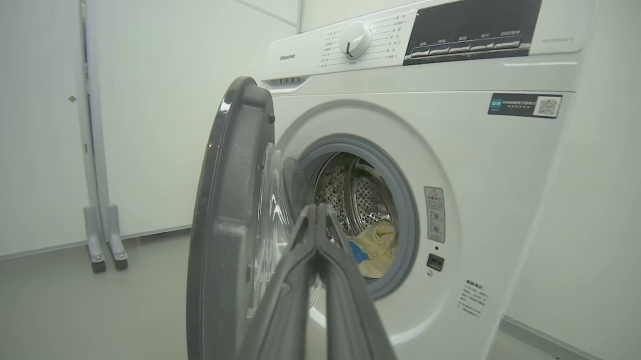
> Compared with point (417,58), is the washing machine @ (501,165) closer to the camera?
Yes.
> How far are the washing machine @ (501,165) and point (582,257) from each other?
About 28.3 in.
> How much is the distance from point (397,24) to point (151,316)?
About 38.8 in.
> For the log: distance between point (107,300) and point (126,67)?
About 33.0 in.
> In this picture, how far from the camera is point (107,300)?
About 30.7 in.
